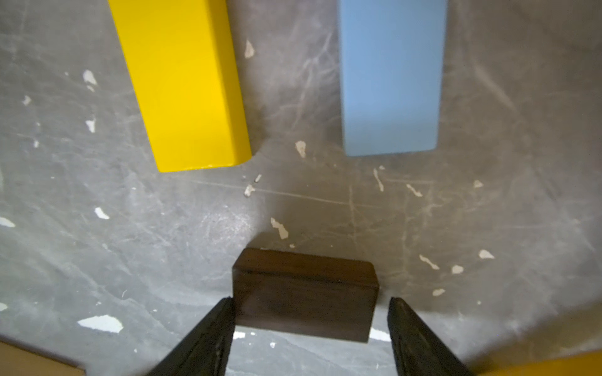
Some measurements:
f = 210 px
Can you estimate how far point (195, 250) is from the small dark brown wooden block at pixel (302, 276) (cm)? The small dark brown wooden block at pixel (302, 276) and point (195, 250) sit about 5.5 cm from each other.
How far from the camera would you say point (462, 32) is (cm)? The camera sees point (462, 32) at a depth of 7.0 cm.
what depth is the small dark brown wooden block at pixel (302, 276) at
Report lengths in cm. In this image, the depth of the small dark brown wooden block at pixel (302, 276) is roughly 8.5 cm.
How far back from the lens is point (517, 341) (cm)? The camera is separated from point (517, 341) by 10.4 cm.
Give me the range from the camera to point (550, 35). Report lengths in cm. Point (550, 35) has a depth from the camera of 6.9 cm.
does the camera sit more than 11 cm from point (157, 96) No
